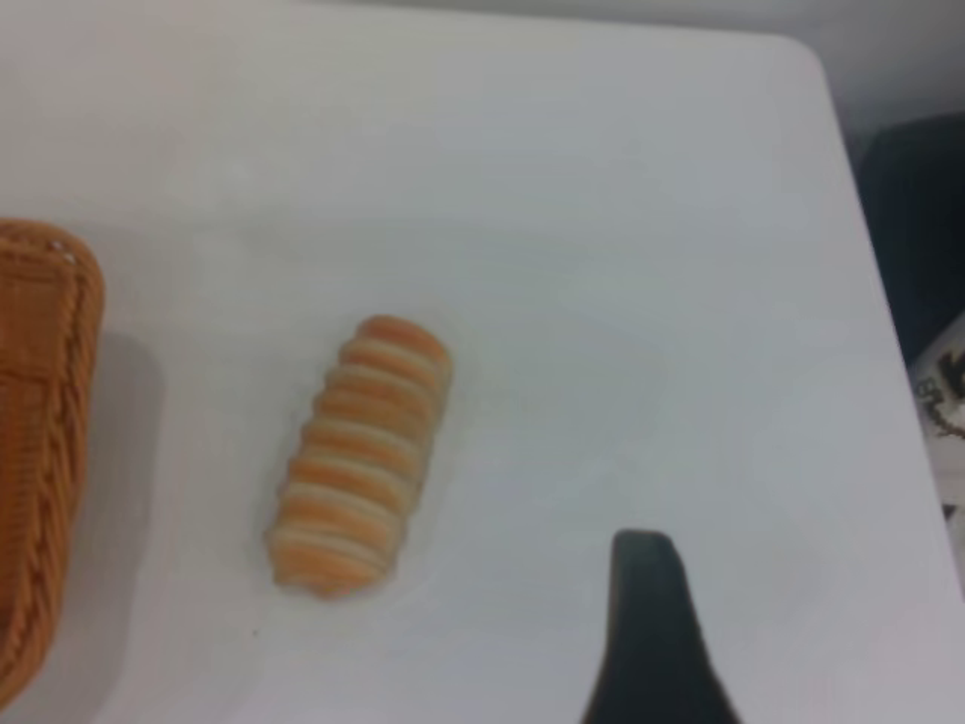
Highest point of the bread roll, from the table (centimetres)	4.4
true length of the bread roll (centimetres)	14.0
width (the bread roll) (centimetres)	6.1
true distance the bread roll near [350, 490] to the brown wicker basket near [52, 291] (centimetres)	16.0
